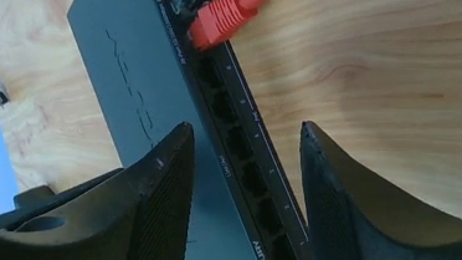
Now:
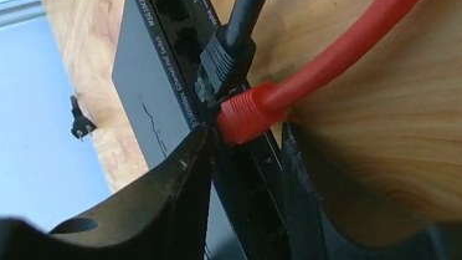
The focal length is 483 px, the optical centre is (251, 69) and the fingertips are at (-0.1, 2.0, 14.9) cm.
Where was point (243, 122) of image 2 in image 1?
[219, 22]
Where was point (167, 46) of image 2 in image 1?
out of view
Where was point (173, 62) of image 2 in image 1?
out of view
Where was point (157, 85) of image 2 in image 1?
[131, 3]
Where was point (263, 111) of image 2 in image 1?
[241, 8]
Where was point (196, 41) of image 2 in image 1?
out of view
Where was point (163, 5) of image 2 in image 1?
out of view
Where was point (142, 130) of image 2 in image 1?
[97, 61]
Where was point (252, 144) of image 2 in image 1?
[217, 51]
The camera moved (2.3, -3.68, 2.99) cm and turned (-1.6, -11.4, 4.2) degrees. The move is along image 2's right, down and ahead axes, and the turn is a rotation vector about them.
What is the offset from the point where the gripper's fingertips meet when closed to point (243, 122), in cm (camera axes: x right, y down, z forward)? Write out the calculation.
In image 1: (219, 22)
Lens distortion: small
Corrected for the turn = (219, 22) rotated by (1.6, 11.4, -4.2) degrees = (312, 7)
Parallax in y = 7 - 122 = -115 px
Pixels from centre = 7 - 69 = -62 px
Depth = (focal length * move down - pixels from centre * move ahead) / parallax = (483 * (-3.68) - (-62) * 2.99) / (-115) = (-1777.44 - (-185.38)) / (-115) = -1592.06 / (-115) = 13.8 cm
Right of the camera = (x - centre x) * depth / focal length = (243 - 251) * 13.8 / 483 = -0.2 cm
Down from the camera = (y - centre y) * depth / focal length = (122 - 69) * 13.8 / 483 = 1.5 cm
Offset = (right, down, depth) - fingertips = (-0.2, 1.5, 13.8) - (-0.1, 2.0, 14.9) = (-0.1, -0.5, -1.1) cm
If I closed now, would that point be between the fingertips? maybe
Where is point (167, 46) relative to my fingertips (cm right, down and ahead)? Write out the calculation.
In image 1: out of view, so can't triangulate
Estimated depth: about 16.2 cm
Right of the camera = (x - centre x) * depth / focal length = (167 - 251) * 16.2 / 483 = -2.8 cm
Down from the camera = (y - centre y) * depth / focal length = (46 - 69) * 16.2 / 483 = -0.8 cm
Offset = (right, down, depth) - fingertips = (-2.8, -0.8, 16.2) - (-0.1, 2.0, 14.9) = (-2.7, -2.8, 1.3) cm
If I closed now, would that point be between the fingertips? no
